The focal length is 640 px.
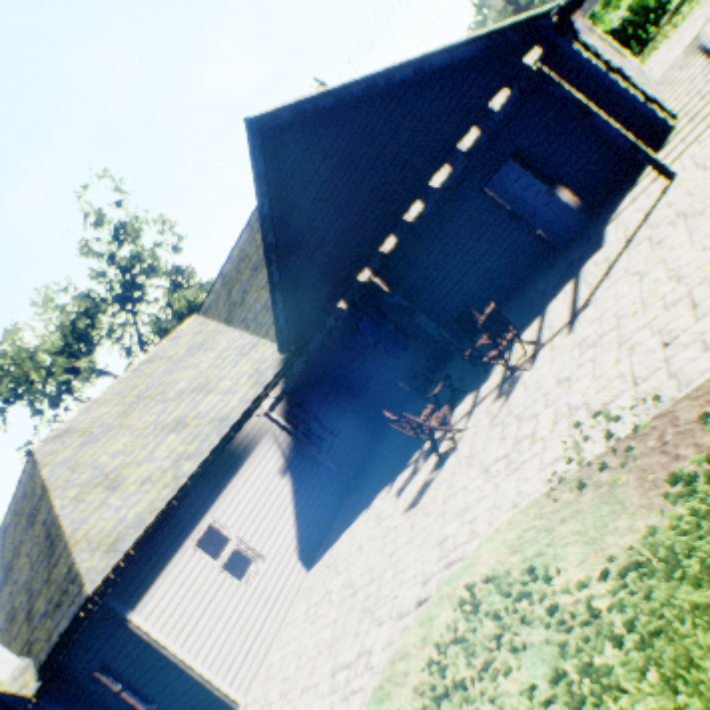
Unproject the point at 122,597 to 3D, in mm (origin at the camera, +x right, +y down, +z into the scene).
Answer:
(-4388, 4564, 11125)

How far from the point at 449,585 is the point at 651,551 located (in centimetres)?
304

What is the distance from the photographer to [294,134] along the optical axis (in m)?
16.6

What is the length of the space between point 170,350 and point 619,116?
1529 centimetres

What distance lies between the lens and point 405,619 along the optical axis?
777 cm

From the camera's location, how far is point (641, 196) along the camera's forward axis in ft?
42.1

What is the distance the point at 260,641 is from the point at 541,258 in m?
10.9

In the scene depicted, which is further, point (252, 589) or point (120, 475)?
point (120, 475)

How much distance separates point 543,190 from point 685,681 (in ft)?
41.2

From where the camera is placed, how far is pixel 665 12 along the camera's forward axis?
29.5 m

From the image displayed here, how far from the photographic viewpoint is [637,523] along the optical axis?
543cm

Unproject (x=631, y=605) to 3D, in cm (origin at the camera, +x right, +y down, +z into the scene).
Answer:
(193, 181, 468)

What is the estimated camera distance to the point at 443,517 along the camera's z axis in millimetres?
9291

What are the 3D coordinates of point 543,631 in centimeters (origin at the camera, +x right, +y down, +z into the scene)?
(154, 232, 535)

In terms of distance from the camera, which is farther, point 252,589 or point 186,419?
point 186,419

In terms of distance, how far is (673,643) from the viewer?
415cm

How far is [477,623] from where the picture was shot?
6309mm

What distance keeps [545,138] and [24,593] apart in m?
16.6

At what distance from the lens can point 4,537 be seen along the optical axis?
19308 mm

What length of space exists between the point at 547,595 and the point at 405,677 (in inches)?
79.9

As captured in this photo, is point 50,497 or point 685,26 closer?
point 50,497

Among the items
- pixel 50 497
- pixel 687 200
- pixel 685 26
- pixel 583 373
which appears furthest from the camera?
pixel 685 26

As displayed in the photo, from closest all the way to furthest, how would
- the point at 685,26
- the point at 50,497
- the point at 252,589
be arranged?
the point at 252,589, the point at 50,497, the point at 685,26
